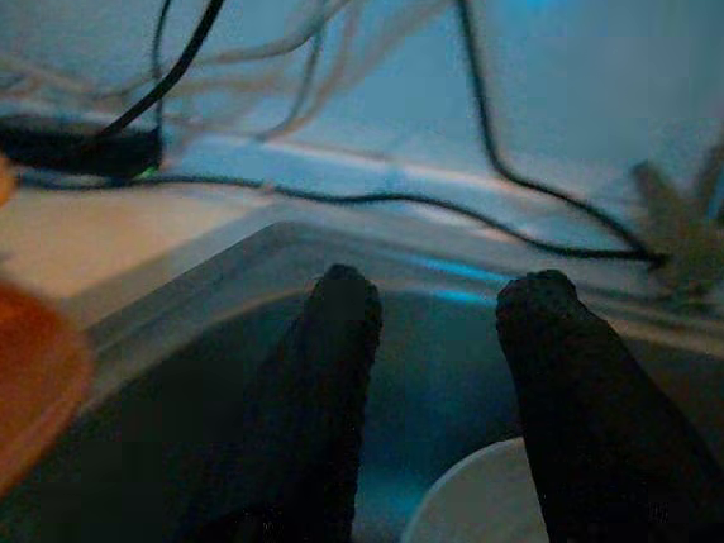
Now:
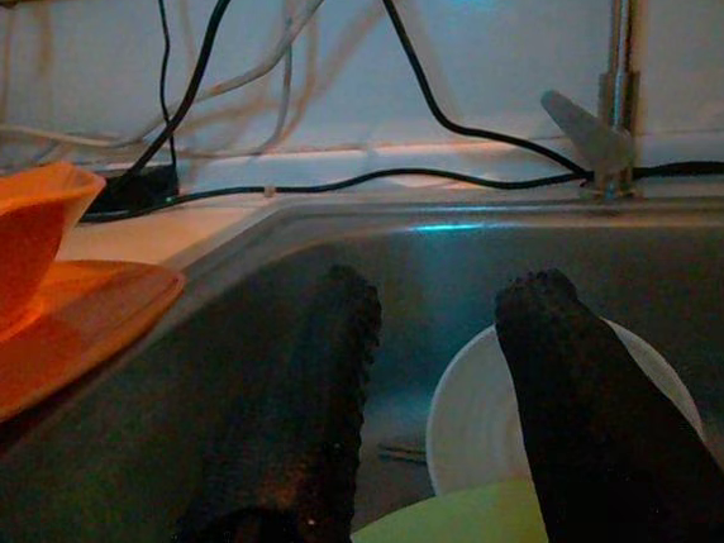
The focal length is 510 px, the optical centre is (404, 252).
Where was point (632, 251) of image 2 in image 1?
[696, 378]
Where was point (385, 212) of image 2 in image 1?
[400, 260]
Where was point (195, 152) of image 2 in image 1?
[188, 121]
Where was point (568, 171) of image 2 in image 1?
[632, 249]
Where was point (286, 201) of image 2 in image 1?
[284, 209]
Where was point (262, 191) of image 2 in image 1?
[258, 188]
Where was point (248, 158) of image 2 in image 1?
[250, 142]
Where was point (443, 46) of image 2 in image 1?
[512, 62]
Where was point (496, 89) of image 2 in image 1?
[565, 128]
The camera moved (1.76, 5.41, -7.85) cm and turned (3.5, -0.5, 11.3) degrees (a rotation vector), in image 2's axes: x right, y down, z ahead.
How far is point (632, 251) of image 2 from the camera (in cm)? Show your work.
Match in image 1: (696, 378)
Lens distortion: small
With the camera's turn undone = (696, 378) rotated by (-3.5, 0.5, -11.3) degrees = (728, 350)
Disparity in y = 350 - 251 = 99 px
Pixels from centre = 350 - 252 = 98 px
Depth = (focal length × move down - pixels from centre × move ahead) / disparity = (510 × 5.41 - 98 × (-7.85)) / 99 = (2759.1 - (-769.3)) / 99 = 3528.4 / 99 = 35.6 cm
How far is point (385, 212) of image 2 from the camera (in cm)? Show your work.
Match in image 1: (400, 260)
Lens distortion: small
With the camera's turn undone = (400, 260) rotated by (-3.5, 0.5, -11.3) degrees = (409, 291)
Disparity in y = 291 - 212 = 79 px
Pixels from centre = 291 - 252 = 39 px
Depth = (focal length × move down - pixels from centre × move ahead) / disparity = (510 × 5.41 - 39 × (-7.85)) / 79 = (2759.1 - (-306.15)) / 79 = 3065.25 / 79 = 38.8 cm
